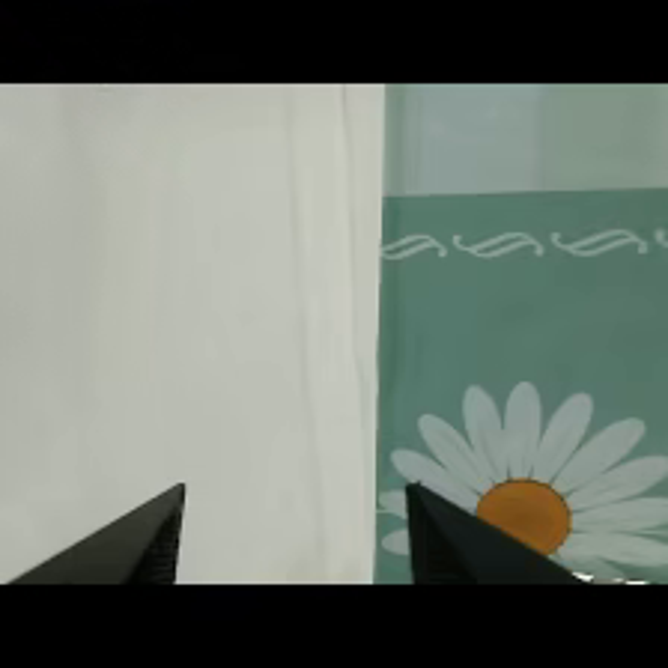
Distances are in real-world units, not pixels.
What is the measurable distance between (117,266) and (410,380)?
0.443ft

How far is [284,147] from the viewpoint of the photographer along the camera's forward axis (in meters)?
0.266

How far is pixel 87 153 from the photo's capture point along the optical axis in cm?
28.6

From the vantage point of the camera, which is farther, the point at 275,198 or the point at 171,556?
the point at 275,198

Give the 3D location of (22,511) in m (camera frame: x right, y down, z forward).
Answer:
(-0.135, 0.071, 0.346)

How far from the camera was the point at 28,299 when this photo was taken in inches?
12.34

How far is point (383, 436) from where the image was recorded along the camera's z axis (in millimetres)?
290

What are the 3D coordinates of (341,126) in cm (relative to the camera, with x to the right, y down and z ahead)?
(2.0, -9.3, 25.8)

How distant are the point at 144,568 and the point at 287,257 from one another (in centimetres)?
15.7

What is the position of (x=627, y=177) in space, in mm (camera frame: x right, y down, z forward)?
(118, -68, 239)

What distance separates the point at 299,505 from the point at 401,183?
146 millimetres

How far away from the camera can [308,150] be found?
264 millimetres

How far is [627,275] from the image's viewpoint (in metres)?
0.250

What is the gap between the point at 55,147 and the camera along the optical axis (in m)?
0.288

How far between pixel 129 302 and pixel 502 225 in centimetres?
15.9

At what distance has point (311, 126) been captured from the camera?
10.27 inches

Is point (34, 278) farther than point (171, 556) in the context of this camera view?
Yes

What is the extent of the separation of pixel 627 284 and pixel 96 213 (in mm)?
214

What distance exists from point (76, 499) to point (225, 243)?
15.0 cm

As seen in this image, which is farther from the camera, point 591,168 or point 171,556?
point 591,168

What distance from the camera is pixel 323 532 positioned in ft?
1.017
